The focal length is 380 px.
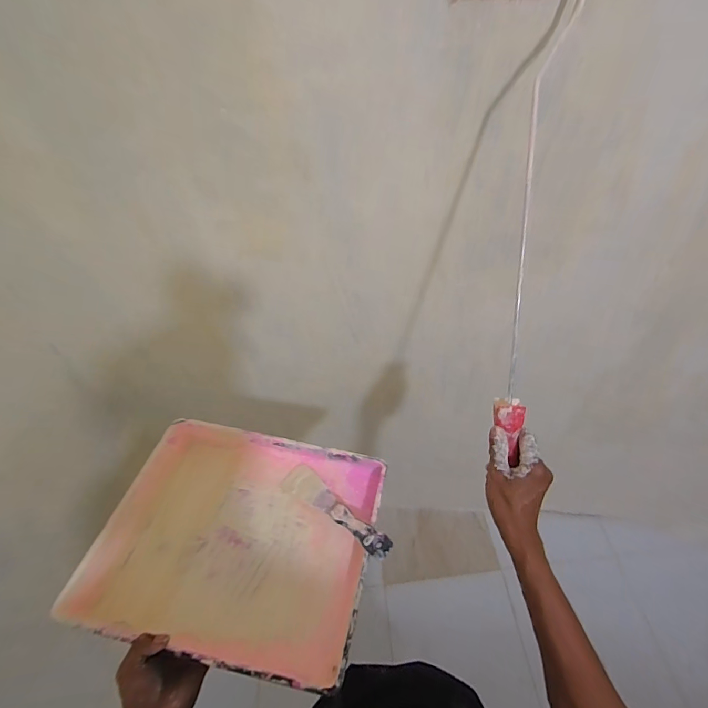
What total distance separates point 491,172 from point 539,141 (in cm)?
6.6

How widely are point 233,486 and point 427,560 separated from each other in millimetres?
1020

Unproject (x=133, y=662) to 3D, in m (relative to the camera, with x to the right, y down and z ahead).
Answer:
(-0.231, 0.326, 0.417)

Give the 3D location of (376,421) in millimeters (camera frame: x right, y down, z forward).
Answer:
(63, 182, 1021)

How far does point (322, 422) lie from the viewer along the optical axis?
104.2 cm

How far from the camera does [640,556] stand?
1.288 m

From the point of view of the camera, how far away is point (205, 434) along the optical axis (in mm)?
653

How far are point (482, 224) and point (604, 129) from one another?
7.23 inches

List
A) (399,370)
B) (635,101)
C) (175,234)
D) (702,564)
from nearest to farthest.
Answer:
(635,101) < (175,234) < (399,370) < (702,564)

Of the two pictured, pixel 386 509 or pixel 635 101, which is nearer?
pixel 635 101

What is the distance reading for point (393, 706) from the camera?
0.480 m

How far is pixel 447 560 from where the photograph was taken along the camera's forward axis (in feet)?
4.389

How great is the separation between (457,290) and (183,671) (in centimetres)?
65.4

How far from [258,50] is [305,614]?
710 mm

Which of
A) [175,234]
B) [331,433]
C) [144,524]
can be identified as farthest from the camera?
[331,433]

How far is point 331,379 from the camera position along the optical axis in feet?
2.980

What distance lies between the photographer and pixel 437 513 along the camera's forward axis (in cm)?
140.5

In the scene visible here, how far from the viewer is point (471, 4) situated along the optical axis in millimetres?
404

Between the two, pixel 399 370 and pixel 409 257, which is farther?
pixel 399 370

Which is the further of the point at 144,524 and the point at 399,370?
the point at 399,370

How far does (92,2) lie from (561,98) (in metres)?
0.577

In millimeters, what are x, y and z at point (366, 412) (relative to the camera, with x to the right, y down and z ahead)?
(37, 154, 997)

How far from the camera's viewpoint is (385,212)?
1.994ft
